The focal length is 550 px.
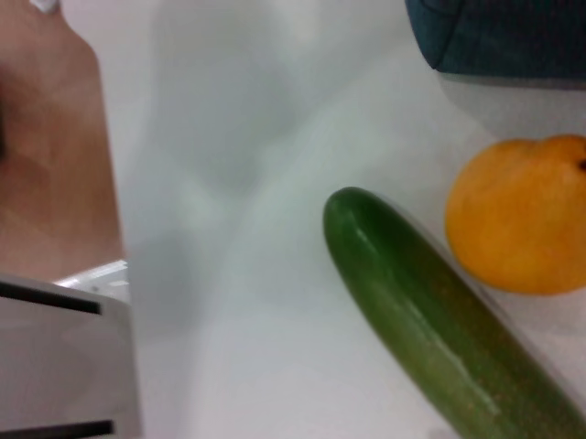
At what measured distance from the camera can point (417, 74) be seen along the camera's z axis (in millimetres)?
314

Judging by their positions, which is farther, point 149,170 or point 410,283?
point 149,170

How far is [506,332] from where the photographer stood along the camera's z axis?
0.252 m

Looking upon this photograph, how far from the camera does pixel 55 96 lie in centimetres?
163.7

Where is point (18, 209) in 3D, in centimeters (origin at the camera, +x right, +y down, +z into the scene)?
(-80.7, -3.4, 161.1)

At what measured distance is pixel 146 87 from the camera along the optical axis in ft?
1.239

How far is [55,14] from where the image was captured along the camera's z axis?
1.713m

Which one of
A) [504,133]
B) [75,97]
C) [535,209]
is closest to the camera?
[535,209]

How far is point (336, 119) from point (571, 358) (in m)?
0.175

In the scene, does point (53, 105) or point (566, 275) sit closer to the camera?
point (566, 275)

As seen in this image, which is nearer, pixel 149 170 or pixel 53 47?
pixel 149 170

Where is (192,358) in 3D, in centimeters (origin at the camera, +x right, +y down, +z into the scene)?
(-6.2, 8.1, 32.6)

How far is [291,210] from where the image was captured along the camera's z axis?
0.324 metres

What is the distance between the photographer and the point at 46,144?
1.616m

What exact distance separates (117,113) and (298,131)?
135 millimetres

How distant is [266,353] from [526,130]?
0.183 metres

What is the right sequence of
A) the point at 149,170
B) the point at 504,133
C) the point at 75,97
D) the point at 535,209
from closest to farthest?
the point at 535,209 < the point at 504,133 < the point at 149,170 < the point at 75,97

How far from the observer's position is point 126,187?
1.207 ft

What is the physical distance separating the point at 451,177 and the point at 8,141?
1.688m

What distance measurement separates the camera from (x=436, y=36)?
0.257 m

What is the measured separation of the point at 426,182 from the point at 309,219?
6.8 cm

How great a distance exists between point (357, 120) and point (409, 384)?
0.487ft

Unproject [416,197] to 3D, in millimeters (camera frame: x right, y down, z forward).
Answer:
(63, -13, 300)
